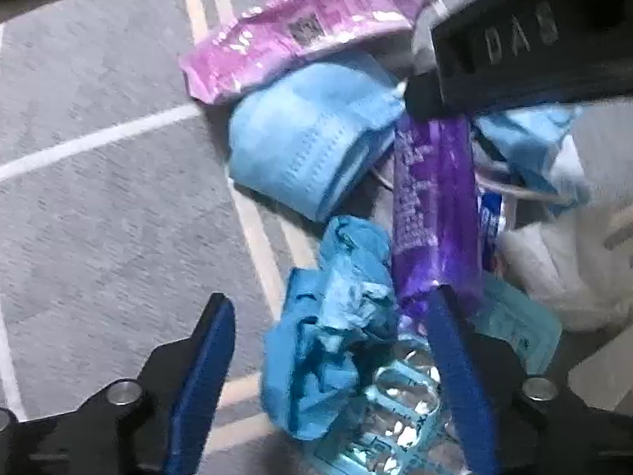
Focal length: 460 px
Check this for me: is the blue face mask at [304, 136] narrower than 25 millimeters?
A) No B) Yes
A) No
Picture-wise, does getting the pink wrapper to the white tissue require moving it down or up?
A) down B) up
A) down
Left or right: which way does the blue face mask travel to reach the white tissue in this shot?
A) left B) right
B) right
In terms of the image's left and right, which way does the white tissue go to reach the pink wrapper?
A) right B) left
B) left
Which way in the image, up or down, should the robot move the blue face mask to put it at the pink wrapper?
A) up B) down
A) up
